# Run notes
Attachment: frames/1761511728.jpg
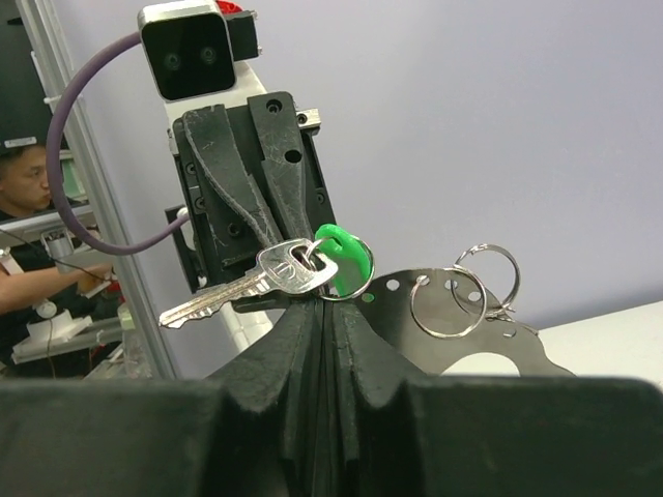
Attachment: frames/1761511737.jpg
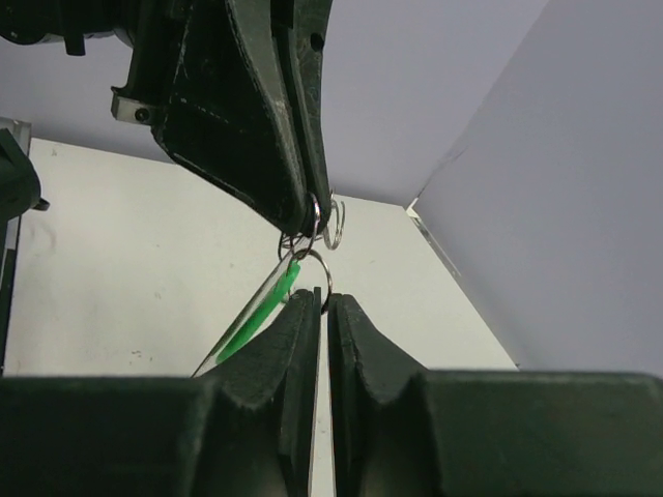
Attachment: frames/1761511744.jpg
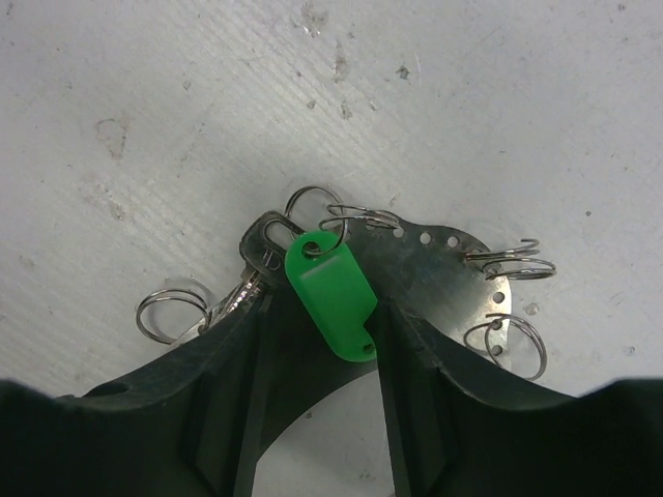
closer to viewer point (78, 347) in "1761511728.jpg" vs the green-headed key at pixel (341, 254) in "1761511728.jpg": The green-headed key at pixel (341, 254) in "1761511728.jpg"
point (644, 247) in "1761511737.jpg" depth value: 25in
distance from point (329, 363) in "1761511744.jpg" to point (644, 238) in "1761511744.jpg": 5in
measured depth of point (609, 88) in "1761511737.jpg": 27in
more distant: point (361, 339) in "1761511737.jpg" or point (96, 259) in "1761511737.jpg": Point (96, 259) in "1761511737.jpg"
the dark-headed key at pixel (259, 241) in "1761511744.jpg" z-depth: 6in
